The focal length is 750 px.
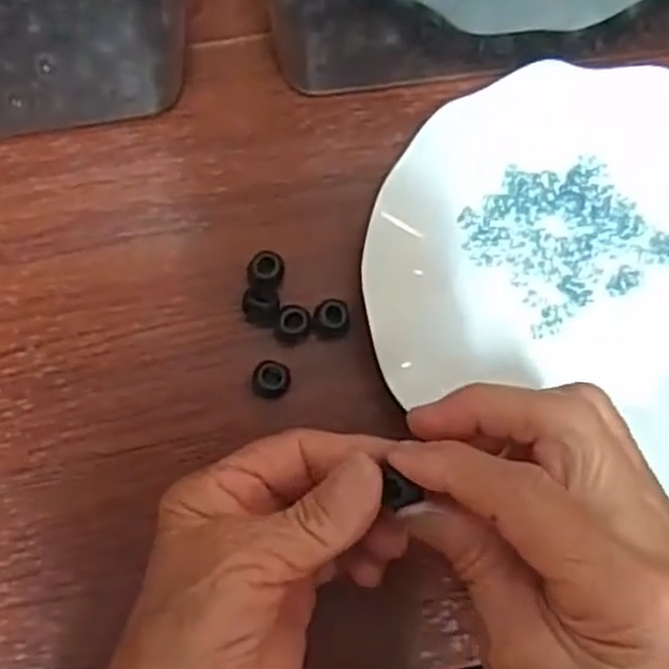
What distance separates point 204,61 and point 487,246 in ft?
0.51

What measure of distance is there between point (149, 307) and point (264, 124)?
0.10 metres

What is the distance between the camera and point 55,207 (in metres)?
0.33

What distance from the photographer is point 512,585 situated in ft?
0.72

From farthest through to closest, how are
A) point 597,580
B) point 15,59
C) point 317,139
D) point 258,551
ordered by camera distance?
point 317,139, point 15,59, point 258,551, point 597,580

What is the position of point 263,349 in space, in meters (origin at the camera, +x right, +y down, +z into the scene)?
(-0.031, 0.007, 0.327)

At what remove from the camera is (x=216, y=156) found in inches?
13.56

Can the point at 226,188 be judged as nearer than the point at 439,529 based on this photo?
No

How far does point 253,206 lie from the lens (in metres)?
0.34

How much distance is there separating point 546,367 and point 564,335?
0.02m

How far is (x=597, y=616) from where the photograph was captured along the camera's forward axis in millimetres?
200

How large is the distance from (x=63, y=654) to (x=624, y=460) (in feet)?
0.74

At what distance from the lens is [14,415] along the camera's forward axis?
30.7cm

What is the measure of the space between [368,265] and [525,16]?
130mm

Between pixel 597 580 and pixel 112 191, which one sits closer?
pixel 597 580

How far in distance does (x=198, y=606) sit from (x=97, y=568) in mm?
103

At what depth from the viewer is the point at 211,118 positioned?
0.35 m

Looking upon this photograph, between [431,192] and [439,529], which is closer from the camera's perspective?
[439,529]

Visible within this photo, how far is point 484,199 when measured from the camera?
1.093 ft

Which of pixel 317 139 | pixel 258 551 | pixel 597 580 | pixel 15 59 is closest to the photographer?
pixel 597 580

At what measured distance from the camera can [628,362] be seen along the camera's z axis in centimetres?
32.3

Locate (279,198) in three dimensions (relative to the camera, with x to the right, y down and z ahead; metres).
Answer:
(-0.026, -0.062, 0.345)

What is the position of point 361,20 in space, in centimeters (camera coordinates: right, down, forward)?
(1.0, -13.0, 32.0)
